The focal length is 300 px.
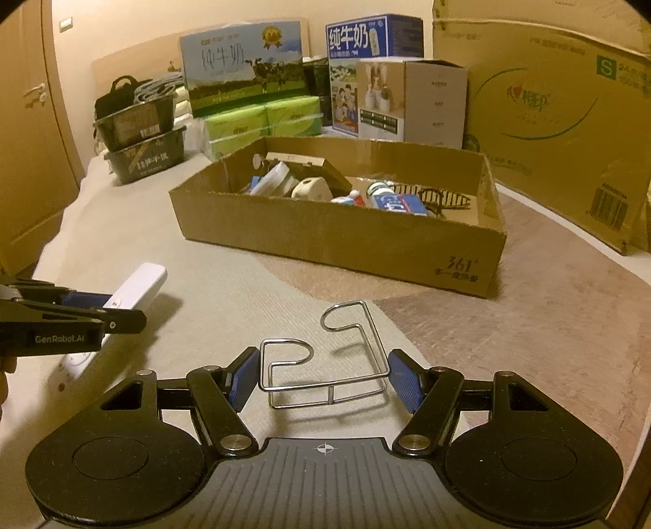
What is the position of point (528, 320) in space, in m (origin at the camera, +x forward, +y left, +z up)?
(0.213, -0.171, -0.032)

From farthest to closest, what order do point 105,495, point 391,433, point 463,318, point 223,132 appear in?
1. point 223,132
2. point 463,318
3. point 391,433
4. point 105,495

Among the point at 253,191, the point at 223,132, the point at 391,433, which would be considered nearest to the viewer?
the point at 391,433

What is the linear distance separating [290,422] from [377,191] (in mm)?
257

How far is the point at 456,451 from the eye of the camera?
0.052m

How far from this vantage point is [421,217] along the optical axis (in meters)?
0.212

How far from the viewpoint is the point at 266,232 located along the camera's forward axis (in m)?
0.279

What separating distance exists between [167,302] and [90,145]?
66.96 inches

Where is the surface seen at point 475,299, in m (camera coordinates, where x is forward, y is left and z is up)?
(0.237, -0.128, -0.015)

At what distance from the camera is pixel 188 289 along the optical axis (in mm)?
269

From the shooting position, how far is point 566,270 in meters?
0.254

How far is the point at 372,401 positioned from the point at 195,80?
0.661 meters

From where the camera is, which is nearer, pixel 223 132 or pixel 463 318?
pixel 463 318

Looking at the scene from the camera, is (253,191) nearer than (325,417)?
No

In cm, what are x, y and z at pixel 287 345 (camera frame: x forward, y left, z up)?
(21.6, 2.7, -4.6)

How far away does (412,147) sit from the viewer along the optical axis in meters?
0.369

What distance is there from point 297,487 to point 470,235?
20.8cm

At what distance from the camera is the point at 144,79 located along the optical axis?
113.5cm

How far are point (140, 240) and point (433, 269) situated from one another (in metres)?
0.357

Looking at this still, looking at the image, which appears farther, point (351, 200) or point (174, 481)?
point (351, 200)

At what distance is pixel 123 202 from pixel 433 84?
569mm

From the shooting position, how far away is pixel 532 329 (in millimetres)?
205

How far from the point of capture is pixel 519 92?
0.307 metres
